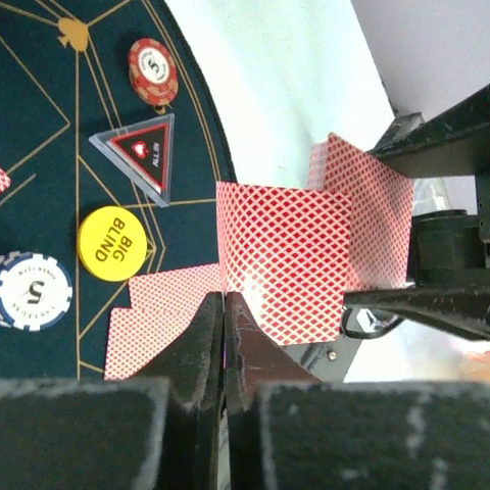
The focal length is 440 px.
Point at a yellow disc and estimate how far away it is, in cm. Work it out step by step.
Pixel: (111, 235)
Edges: (112, 206), (112, 281)
Apparent size = 281 − 206 = 75 px
Actual size ≈ 5.0 cm
Distance from the camera = focal length × actual size / apparent size = 440 × 5.0 / 75 = 29.3 cm
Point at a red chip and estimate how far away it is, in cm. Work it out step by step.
Pixel: (153, 77)
Edges: (151, 38), (155, 106)
Apparent size = √((155 − 151)² + (106 − 38)²) = 68 px
Actual size ≈ 5.0 cm
Distance from the camera = focal length × actual size / apparent size = 440 × 5.0 / 68 = 32.4 cm
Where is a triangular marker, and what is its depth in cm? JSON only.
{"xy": [136, 145], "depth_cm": 31.0}
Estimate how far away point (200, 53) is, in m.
0.378
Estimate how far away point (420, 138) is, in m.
0.199
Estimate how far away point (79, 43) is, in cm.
29.6
